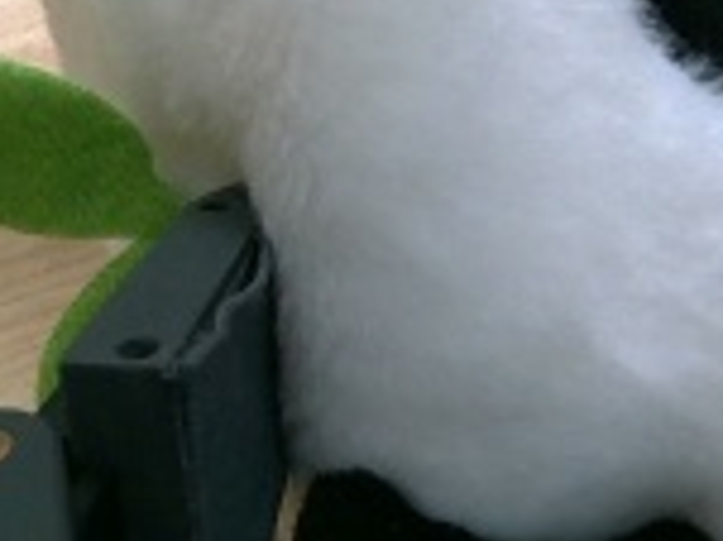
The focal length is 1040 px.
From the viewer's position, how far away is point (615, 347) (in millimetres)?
86

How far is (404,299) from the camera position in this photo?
0.078 meters

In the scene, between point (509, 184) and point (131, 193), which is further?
point (131, 193)

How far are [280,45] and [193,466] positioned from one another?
4.0 centimetres

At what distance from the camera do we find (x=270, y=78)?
0.087m

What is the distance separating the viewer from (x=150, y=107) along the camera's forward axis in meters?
0.099

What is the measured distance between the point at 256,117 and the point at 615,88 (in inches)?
1.15

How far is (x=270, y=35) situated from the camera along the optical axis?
0.310 feet

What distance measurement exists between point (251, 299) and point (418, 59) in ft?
0.078

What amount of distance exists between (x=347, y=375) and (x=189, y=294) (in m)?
0.014

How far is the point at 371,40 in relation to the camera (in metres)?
0.087

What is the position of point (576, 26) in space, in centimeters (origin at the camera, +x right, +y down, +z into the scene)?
(1.7, -2.0, 8.2)

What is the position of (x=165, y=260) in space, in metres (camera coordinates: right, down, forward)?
(-0.015, -0.001, 0.084)

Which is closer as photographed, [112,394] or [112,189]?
[112,394]

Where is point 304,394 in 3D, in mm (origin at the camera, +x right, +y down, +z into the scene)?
(-4, 10, 88)

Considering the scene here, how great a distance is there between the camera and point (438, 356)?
0.257 ft

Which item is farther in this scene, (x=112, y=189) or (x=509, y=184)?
(x=112, y=189)

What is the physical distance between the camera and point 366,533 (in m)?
0.083

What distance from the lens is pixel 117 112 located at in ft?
0.335

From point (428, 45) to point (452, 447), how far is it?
3.2 centimetres
